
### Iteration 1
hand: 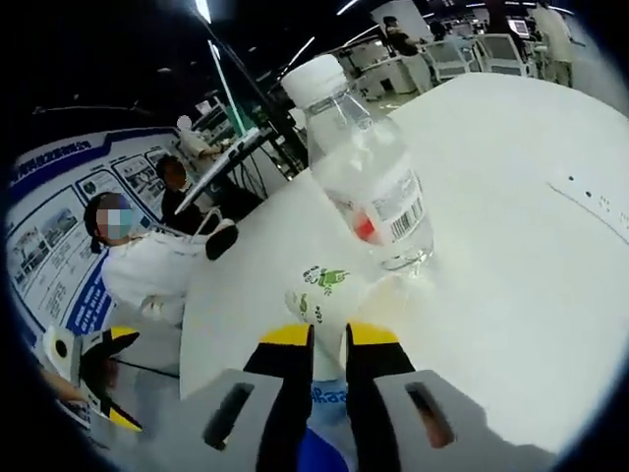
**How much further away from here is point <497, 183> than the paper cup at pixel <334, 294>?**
4.8 cm.


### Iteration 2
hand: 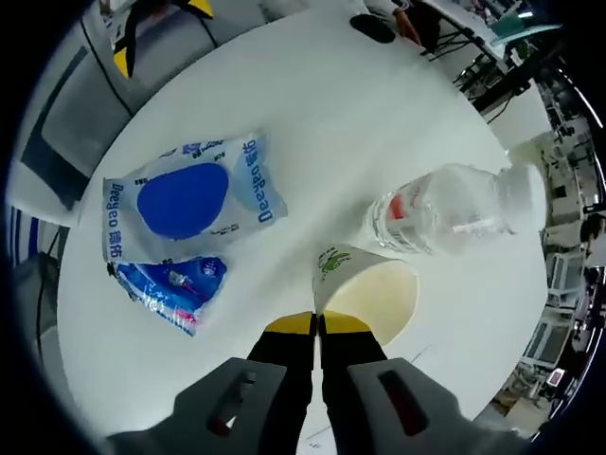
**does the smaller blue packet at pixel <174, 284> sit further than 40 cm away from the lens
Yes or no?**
No

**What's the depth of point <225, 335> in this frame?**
About 18.7 cm from the camera.


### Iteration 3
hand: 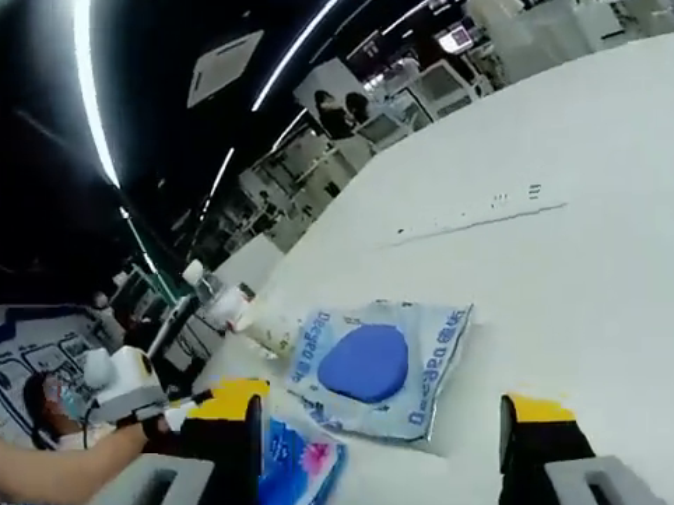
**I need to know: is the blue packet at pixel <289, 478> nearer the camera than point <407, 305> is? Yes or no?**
Yes


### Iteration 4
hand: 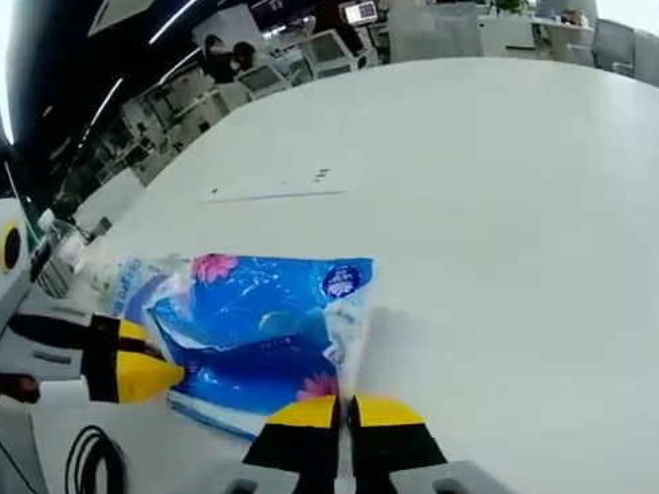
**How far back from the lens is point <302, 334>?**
About 13.4 cm from the camera.


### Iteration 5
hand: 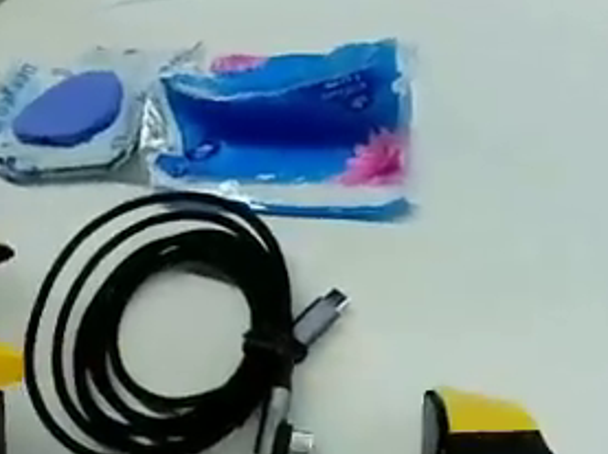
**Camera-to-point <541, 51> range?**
That's 22.5 cm.

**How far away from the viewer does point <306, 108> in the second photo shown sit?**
Looks like 22.2 cm.

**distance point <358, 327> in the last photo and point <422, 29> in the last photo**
About 19.0 cm.

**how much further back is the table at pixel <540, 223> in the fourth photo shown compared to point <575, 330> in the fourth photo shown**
Roughly 5.7 cm farther from the camera.

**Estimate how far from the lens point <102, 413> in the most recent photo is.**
It's 16.1 cm away.

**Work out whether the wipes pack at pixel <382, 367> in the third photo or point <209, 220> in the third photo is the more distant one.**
Point <209, 220> in the third photo, by depth.

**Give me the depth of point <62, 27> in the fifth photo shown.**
It's 45.4 cm away.

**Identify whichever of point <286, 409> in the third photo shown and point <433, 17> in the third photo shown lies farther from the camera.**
Point <433, 17> in the third photo shown, I'd say.

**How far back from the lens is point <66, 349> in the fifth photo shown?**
Roughly 19.0 cm from the viewpoint.

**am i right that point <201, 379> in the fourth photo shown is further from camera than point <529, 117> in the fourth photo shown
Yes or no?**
No

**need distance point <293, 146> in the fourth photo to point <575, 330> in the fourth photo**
Somewhere around 41.8 cm.

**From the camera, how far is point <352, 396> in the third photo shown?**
Close to 22.1 cm.

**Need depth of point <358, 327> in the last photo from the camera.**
Approximately 16.7 cm.

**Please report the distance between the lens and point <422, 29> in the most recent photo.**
Roughly 26.2 cm.

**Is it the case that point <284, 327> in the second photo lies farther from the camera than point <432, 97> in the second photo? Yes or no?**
No

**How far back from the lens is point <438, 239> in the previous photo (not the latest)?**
Depth: 19.4 cm.

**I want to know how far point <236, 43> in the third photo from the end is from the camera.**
Approximately 259.7 cm.

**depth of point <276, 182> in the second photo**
I'd estimate 21.0 cm.

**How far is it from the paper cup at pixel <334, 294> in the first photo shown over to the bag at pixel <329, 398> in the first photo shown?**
roughly 8.2 cm

